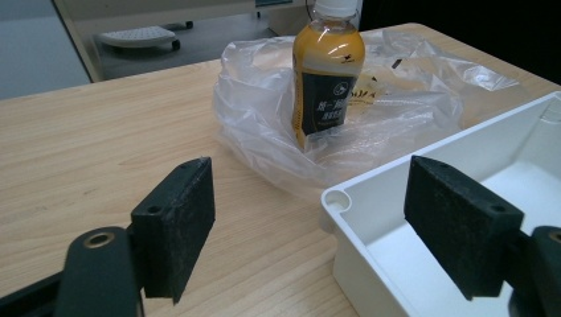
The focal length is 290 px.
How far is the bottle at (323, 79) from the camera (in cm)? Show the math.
Physical size ≈ 5.0 cm
Edges: (295, 79), (356, 79)
Size in the image = 356 - 295 = 61 px
Distance = focal length * physical size / size in the image = 290 * 5.0 / 61 = 23.8 cm
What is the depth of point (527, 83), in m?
0.463
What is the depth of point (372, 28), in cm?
145.7
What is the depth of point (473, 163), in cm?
26.6
